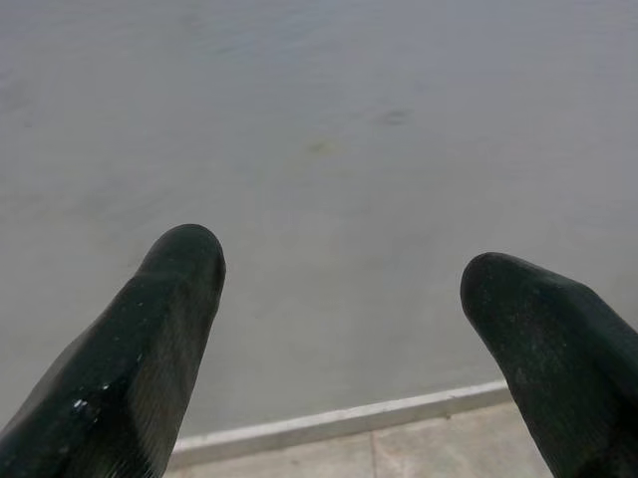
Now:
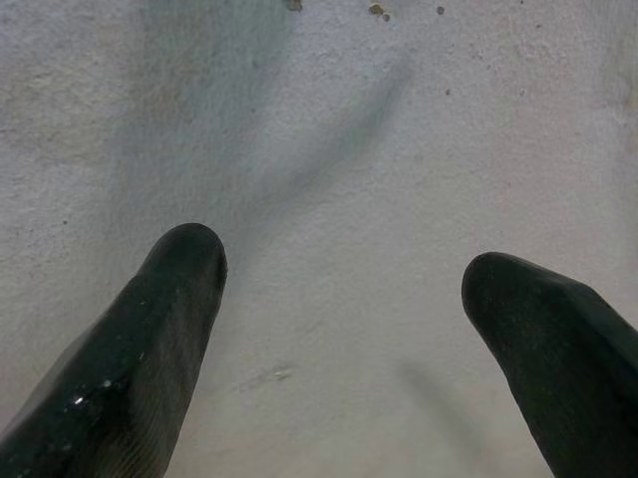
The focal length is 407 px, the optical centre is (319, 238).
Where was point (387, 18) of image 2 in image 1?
out of view
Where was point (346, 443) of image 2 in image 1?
[400, 195]
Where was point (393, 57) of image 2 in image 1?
out of view
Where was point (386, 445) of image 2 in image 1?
[424, 207]
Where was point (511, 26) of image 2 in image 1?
out of view
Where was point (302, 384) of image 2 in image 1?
[385, 133]
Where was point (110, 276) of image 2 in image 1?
[314, 16]
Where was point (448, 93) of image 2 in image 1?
out of view
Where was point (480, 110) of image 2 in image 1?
out of view
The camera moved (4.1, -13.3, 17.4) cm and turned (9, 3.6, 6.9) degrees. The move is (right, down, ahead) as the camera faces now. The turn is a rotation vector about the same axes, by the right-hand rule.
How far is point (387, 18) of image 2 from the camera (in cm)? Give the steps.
Match in image 1: out of view, so can't triangulate
Depth by eye ≈ 14.6 cm
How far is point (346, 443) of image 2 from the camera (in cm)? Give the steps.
Match in image 1: (400, 195)
Lens distortion: small
With the camera's turn undone = (400, 195) rotated by (-9, -3.6, -6.9) degrees = (372, 251)
Parallax in y = 251 - 443 = -192 px
Pixels from centre = 251 - 238 = 13 px
Depth = (focal length · move down - pixels from centre · move ahead) / parallax = (407 · (-13.3) - 13 · 17.4) / (-192) = (-5413.1 - 226.2) / (-192) = -5639.3 / (-192) = 29.4 cm
